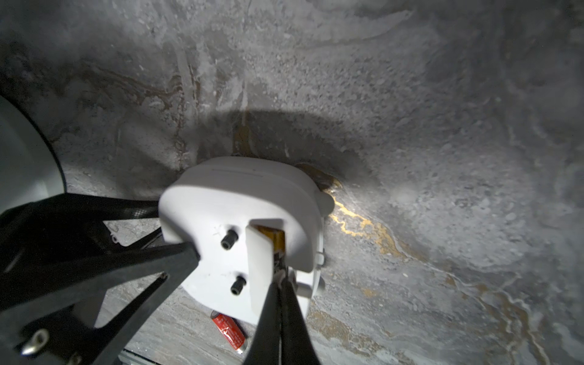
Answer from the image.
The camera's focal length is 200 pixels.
Question: what depth is the shared round white plastic alarm at <227, 196> at
Answer in inches. Number only.
Answer: 3.6

Question: Verify: the spot at <95, 109> has smaller depth from the camera than the spot at <409, 90>.
Answer: No.

Question: Depth estimate for the spot at <179, 319>, please. Answer in inches. Number only.
Answer: 9.3

Question: Determine whether the spot at <123, 148> is positioned farther from the camera than the spot at <486, 68>.
Answer: Yes.

Question: Tell me the distance between the camera and the spot at <186, 13>. Answer in inches. Number only.
Answer: 4.1

Question: Depth to the spot at <108, 90>, please. Answer in inches. Number only.
Answer: 5.5

